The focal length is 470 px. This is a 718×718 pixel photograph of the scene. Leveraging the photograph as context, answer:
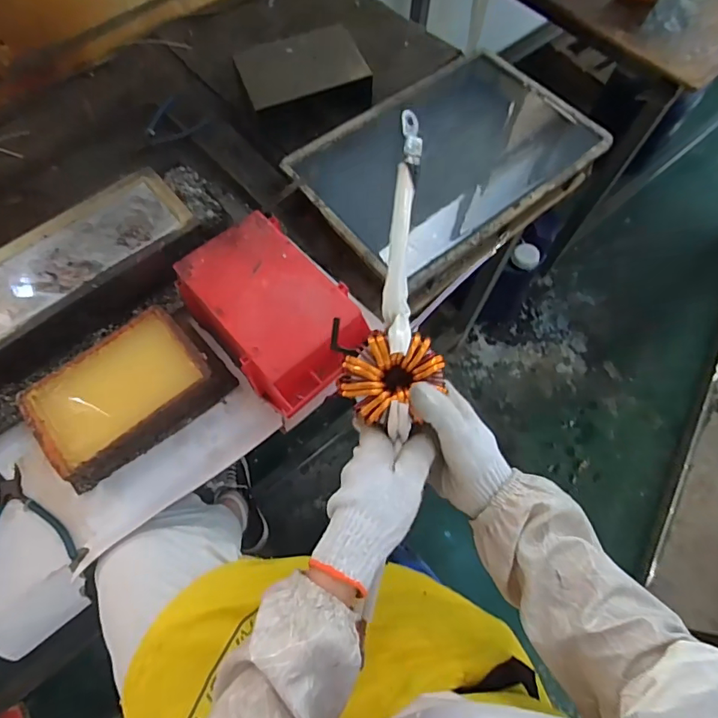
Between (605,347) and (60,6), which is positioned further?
(605,347)

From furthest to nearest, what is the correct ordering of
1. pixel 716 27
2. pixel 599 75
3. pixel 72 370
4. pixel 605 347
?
pixel 599 75, pixel 605 347, pixel 716 27, pixel 72 370

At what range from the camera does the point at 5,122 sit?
84.3 cm

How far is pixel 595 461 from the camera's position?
1.47 meters

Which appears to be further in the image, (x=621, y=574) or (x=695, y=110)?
(x=695, y=110)

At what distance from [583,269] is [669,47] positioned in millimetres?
857

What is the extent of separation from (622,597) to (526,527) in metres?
0.09

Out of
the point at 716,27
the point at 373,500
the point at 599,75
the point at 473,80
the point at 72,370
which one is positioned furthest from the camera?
the point at 599,75

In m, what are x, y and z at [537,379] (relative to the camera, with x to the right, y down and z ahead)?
(0.568, 0.062, 1.535)

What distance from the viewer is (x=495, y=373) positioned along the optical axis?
60.39 inches

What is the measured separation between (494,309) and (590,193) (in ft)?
1.35

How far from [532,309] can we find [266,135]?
1.13 meters

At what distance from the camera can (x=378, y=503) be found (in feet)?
1.22

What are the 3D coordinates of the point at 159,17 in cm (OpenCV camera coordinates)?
(-40.5, -69.4, 92.0)

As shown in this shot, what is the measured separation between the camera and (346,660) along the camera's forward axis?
13.63 inches

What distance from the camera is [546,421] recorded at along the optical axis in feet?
4.90

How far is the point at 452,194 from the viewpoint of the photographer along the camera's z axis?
696 millimetres

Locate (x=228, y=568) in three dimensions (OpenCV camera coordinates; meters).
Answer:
(-0.141, 0.224, 0.508)

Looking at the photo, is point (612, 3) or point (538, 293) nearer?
point (612, 3)

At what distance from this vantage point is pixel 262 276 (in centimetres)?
56.9

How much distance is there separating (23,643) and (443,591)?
1.599ft

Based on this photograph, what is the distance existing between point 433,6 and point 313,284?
1253mm

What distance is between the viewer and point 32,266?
604mm
